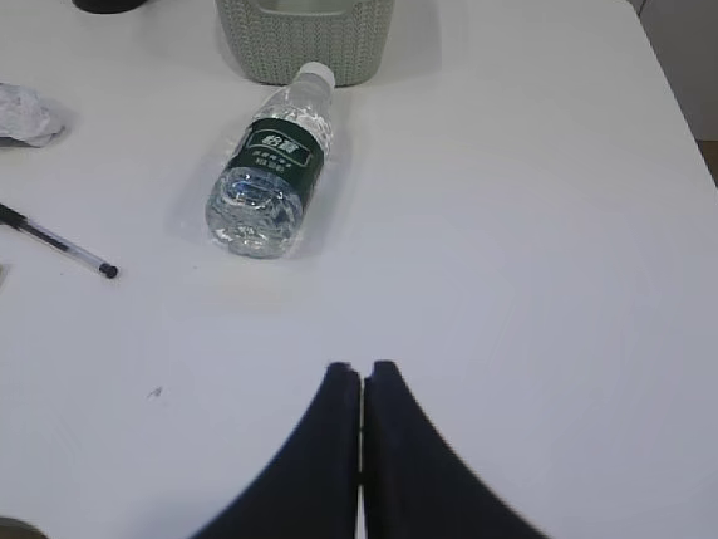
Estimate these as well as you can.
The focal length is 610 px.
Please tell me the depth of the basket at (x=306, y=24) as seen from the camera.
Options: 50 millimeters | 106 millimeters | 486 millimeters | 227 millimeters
486 millimeters
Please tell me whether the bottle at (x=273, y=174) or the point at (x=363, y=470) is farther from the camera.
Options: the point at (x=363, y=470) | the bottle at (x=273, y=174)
the bottle at (x=273, y=174)
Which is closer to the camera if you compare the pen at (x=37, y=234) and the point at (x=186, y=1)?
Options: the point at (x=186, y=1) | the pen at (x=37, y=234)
the pen at (x=37, y=234)
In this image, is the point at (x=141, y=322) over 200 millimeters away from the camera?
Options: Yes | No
Yes
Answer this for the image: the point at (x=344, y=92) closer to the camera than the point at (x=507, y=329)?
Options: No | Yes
No
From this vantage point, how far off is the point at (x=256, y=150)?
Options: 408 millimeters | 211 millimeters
408 millimeters
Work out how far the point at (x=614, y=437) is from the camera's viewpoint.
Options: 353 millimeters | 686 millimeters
353 millimeters
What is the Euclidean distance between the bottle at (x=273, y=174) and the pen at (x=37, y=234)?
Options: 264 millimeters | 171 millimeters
171 millimeters
